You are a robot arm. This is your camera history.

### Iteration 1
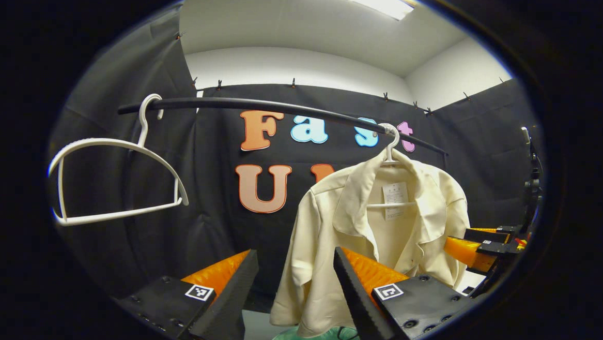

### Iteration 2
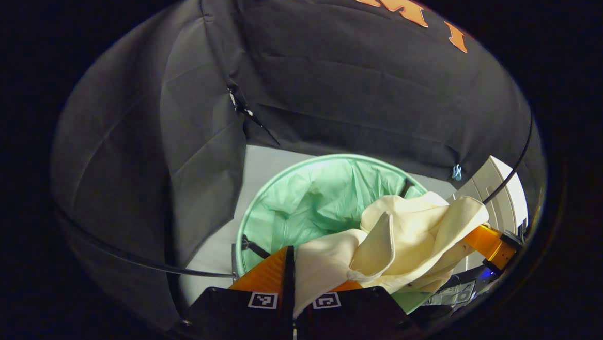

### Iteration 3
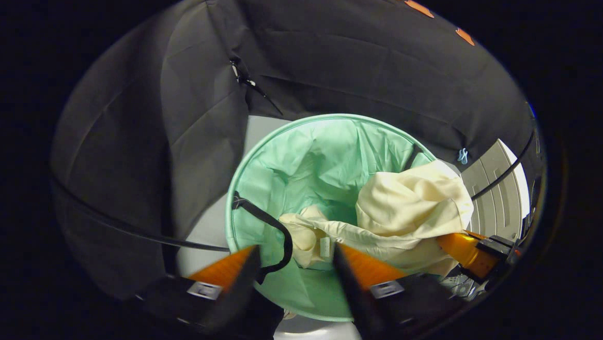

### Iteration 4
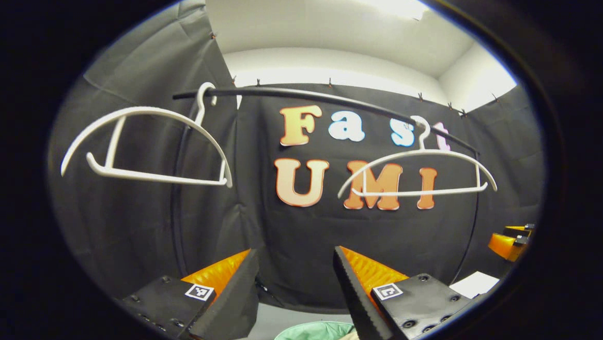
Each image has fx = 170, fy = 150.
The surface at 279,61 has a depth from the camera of 133.9 cm.
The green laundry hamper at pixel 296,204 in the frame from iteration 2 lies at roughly 36.5 cm from the camera.
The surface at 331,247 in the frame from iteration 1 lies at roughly 30.3 cm from the camera.
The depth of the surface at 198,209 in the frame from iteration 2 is 61.1 cm.
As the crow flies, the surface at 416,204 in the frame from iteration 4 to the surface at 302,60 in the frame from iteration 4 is 173.7 cm.
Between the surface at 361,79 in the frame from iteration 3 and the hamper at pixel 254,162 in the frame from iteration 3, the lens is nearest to the hamper at pixel 254,162 in the frame from iteration 3.
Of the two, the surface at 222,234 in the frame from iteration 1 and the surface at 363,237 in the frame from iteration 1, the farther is the surface at 222,234 in the frame from iteration 1.
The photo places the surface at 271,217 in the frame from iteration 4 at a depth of 98.6 cm.
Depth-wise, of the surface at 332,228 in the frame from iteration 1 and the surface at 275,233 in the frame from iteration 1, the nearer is the surface at 332,228 in the frame from iteration 1.
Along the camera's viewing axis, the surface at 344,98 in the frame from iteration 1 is 113.5 cm out.
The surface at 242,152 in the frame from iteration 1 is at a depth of 91.9 cm.
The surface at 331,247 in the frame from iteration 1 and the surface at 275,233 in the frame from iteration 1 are 69.6 cm apart.
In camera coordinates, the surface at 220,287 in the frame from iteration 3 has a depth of 6.3 cm.
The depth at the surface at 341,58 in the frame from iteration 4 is 133.2 cm.
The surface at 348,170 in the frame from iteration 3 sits 41.5 cm from the camera.
